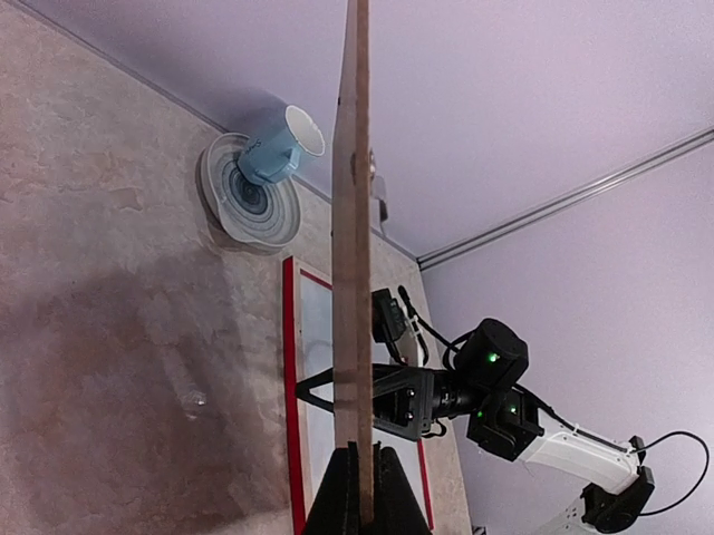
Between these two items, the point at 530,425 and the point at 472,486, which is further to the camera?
the point at 472,486

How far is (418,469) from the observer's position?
2.113ft

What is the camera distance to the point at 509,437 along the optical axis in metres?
0.392

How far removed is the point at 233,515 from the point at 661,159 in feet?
3.755

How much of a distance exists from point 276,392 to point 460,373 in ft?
0.720

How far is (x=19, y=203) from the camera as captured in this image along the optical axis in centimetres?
26.1

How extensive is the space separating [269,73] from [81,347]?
422 mm

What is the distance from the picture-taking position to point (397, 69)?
529 millimetres

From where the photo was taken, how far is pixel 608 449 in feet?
1.305

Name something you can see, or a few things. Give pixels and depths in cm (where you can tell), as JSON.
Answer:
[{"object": "brown backing board", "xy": [355, 223]}, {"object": "saucer", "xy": [240, 201], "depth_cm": 52.0}]

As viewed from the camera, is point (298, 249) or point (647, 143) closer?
point (298, 249)

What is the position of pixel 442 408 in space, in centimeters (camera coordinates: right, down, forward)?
(8.8, 14.7, 38.9)

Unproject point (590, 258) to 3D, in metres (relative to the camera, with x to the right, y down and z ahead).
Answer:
(0.572, -0.025, 0.855)

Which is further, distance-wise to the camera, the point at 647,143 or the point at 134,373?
the point at 647,143

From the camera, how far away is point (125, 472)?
10.41 inches

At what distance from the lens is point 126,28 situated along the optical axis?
37.6 cm

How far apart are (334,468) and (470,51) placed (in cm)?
59.0

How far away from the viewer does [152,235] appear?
0.388m
